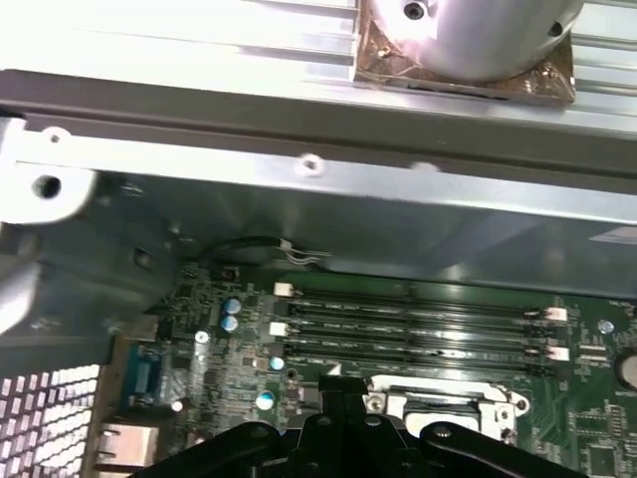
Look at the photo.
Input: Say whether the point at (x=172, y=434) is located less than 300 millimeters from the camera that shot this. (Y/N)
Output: Y
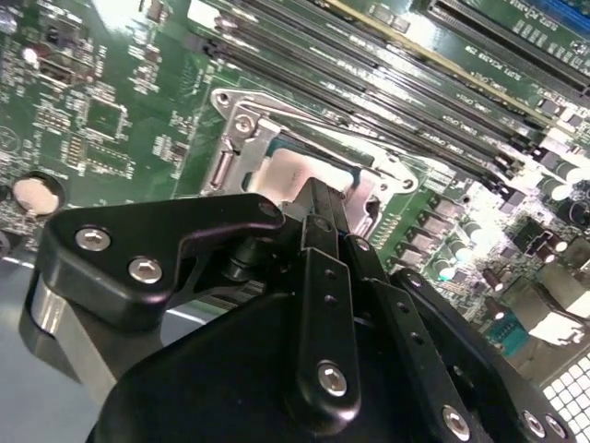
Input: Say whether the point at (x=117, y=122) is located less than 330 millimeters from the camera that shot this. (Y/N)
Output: Y
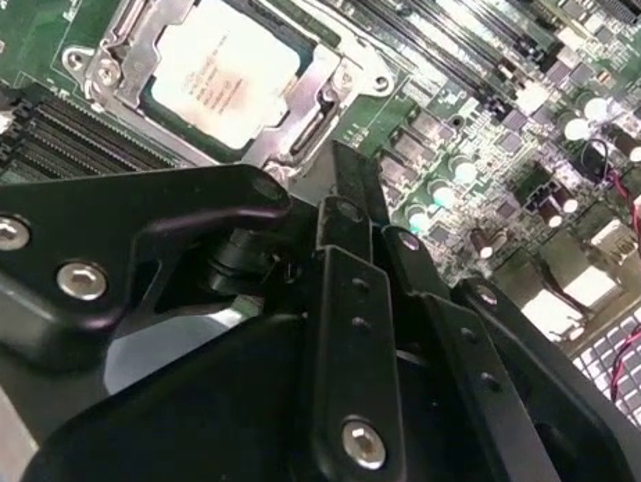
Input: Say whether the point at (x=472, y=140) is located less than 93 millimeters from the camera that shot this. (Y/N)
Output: N
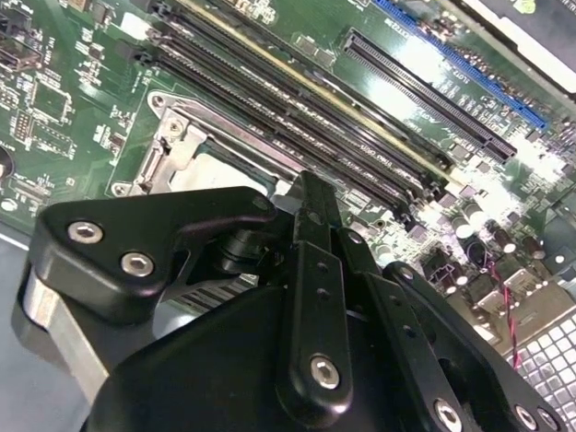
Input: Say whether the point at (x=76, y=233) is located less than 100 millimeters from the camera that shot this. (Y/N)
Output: Y
